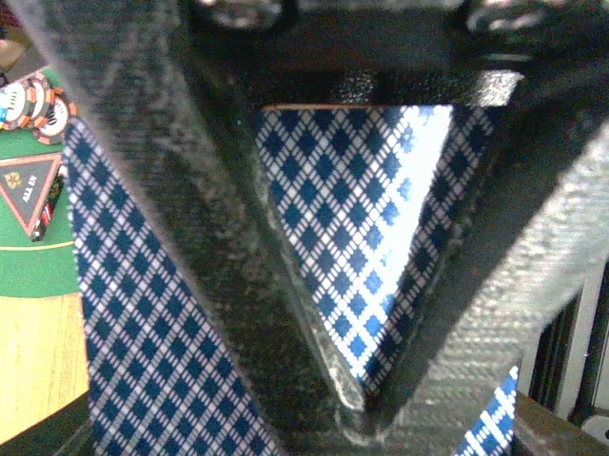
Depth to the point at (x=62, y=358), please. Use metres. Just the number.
0.267
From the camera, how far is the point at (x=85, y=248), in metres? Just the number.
0.053
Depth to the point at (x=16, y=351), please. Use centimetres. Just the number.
27.2
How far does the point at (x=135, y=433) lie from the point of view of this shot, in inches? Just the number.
2.2
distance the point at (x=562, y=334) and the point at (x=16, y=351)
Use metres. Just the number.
0.374
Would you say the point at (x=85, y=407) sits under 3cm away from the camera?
No.
